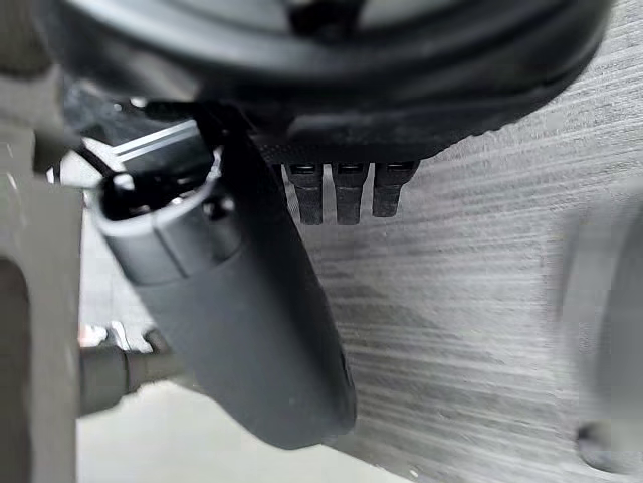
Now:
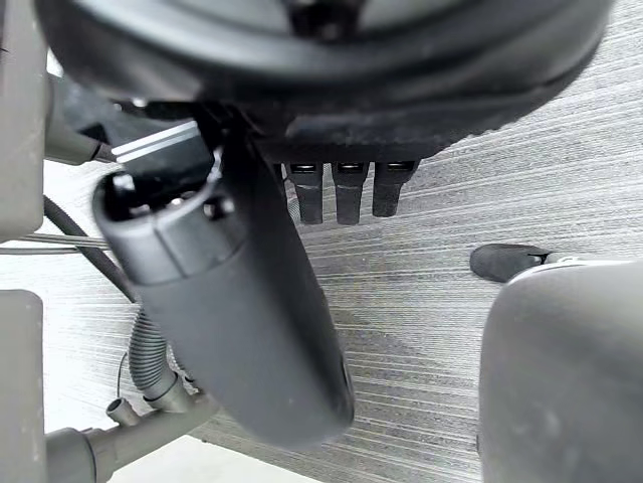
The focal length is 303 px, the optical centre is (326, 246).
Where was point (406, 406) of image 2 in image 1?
[423, 379]
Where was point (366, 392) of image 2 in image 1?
[384, 366]
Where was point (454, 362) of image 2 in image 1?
[472, 335]
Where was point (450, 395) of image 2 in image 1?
[467, 369]
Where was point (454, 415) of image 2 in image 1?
[472, 389]
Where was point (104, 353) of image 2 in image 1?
hidden
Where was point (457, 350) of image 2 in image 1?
[475, 323]
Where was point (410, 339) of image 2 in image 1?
[428, 312]
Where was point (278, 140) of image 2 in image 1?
on the gripper
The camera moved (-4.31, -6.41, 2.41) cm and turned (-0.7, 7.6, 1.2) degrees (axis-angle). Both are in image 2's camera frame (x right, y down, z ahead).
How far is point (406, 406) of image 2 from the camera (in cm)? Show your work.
Same point in image 1: (423, 379)
Lens distortion: small
With the camera's turn undone = (423, 379) rotated by (0.7, -7.6, -1.2) degrees = (382, 369)
Disparity in y = 369 - 406 = -37 px
Pixels from centre = 369 - 246 = 123 px
Depth = (focal length * move down - pixels from centre * move ahead) / disparity = (303 * (-6.41) - 123 * 2.41) / (-37) = (-1942.23 - 296.43) / (-37) = -2238.66 / (-37) = 60.5 cm
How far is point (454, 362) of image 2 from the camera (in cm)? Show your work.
Same point in image 1: (472, 335)
Lens distortion: small
With the camera's turn undone = (472, 335) rotated by (0.7, -7.6, -1.2) degrees = (426, 324)
Disparity in y = 324 - 362 = -38 px
Pixels from centre = 324 - 246 = 78 px
Depth = (focal length * move down - pixels from centre * move ahead) / disparity = (303 * (-6.41) - 78 * 2.41) / (-38) = (-1942.23 - 187.98) / (-38) = -2130.21 / (-38) = 56.1 cm
